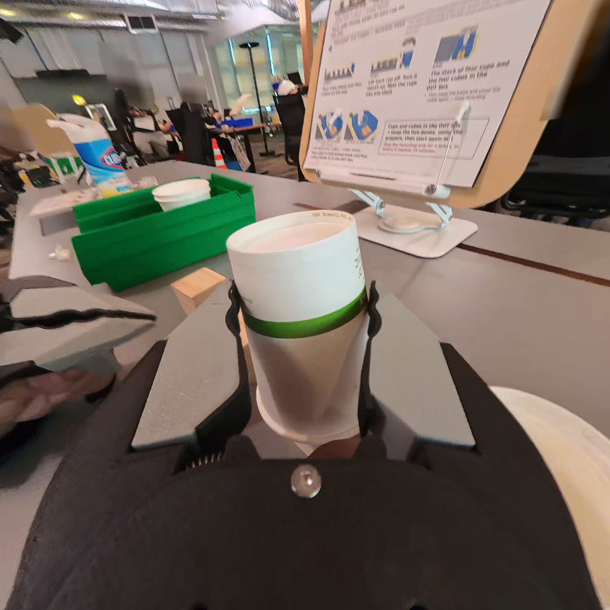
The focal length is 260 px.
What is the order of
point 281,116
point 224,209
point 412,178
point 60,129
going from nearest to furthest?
point 412,178, point 224,209, point 60,129, point 281,116

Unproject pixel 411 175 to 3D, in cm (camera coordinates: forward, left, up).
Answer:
(33.2, -13.8, 16.8)

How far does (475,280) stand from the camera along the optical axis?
13.57 inches

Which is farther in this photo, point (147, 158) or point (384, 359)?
point (147, 158)

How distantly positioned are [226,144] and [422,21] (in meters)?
4.785

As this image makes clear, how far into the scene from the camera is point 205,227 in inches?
17.31

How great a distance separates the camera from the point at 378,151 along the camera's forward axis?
363 mm

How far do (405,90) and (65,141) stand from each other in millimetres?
1801

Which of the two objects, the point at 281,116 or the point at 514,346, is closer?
the point at 514,346

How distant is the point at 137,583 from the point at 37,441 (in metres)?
0.298

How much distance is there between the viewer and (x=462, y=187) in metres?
0.296

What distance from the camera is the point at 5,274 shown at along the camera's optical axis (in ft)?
7.691

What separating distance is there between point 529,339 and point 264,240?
0.292 meters

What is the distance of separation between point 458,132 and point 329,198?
41.2 centimetres

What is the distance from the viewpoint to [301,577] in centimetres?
3.9

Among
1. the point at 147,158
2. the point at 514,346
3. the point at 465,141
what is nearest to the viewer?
the point at 514,346

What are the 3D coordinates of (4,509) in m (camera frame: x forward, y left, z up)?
(0.189, 0.222, -0.151)

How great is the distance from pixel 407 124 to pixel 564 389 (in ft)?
1.103

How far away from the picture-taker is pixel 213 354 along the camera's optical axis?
8.4 centimetres

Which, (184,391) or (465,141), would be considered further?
(465,141)

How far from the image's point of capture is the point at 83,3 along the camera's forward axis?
431.2 centimetres

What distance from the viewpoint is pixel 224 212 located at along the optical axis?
44.7cm

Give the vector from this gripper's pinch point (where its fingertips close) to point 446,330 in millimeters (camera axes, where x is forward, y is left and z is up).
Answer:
(128, -156, -43)

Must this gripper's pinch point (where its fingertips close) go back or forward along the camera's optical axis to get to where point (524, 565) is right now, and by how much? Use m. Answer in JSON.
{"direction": "back", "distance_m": 0.113}

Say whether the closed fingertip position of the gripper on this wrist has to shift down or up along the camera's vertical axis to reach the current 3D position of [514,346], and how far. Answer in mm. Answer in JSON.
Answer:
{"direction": "down", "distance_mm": 56}

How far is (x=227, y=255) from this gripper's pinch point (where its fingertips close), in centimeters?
36.8

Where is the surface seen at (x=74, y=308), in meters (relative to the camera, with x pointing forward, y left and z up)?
(0.168, 0.152, -0.002)
